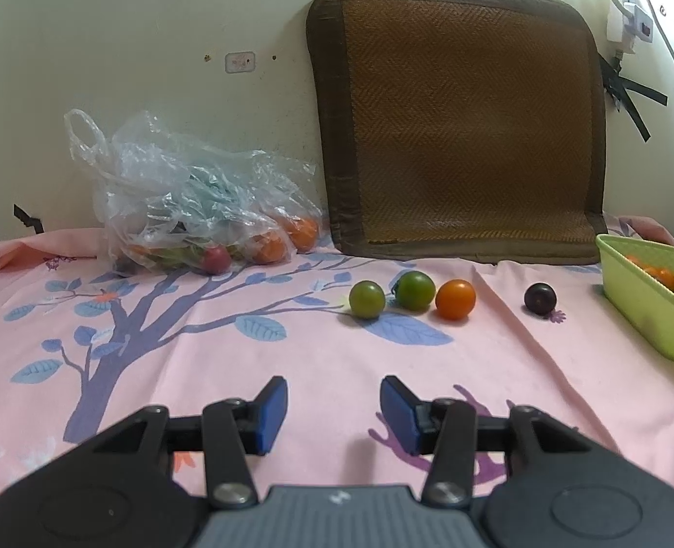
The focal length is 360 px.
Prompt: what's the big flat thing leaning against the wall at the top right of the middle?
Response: a brown woven mat

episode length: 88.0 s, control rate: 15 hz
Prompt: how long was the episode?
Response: the episode lasted 88.0 seconds.

Prompt: how far away is the darker green fruit seen at (414, 290) from the camera in this shot
Response: 25.8 centimetres from the camera.

Prompt: How far does the camera sit from the orange fruit seen at (455, 299)?
Response: 24.5 centimetres, roughly.

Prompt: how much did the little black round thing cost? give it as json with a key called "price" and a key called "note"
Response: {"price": null, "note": "can't tell the price from a photo"}

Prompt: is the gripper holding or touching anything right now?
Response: no, its jaws are open and there's nothing between them.

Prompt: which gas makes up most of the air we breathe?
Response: nitrogen makes up most of it, at about 78 percent.

